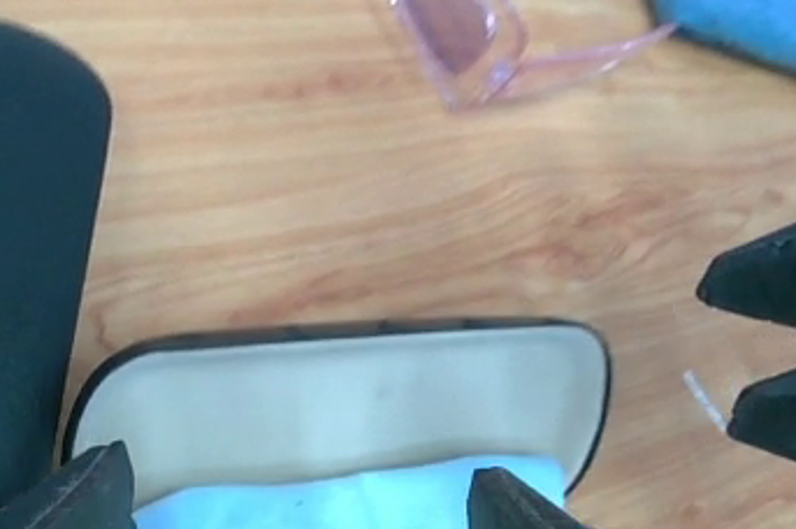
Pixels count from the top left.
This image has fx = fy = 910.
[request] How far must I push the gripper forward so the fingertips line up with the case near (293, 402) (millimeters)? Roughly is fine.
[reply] 58 mm
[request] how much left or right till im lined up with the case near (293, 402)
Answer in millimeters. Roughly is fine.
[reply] Left 2 mm
